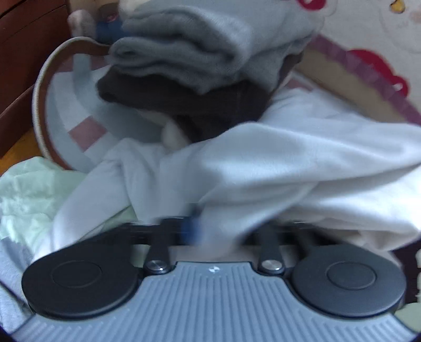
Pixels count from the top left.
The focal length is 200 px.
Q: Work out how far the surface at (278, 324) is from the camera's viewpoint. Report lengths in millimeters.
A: The surface at (278, 324) sits about 36 mm away.
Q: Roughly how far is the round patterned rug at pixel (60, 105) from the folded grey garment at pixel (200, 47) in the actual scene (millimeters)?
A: Around 365 mm, point to point.
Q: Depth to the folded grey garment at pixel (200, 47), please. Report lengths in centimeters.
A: Looks like 16.1 cm.
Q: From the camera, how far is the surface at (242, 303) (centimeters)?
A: It's 4.5 cm away.
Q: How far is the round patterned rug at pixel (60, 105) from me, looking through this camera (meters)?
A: The round patterned rug at pixel (60, 105) sits about 0.330 m away.
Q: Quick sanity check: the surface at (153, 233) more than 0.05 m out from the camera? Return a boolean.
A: True
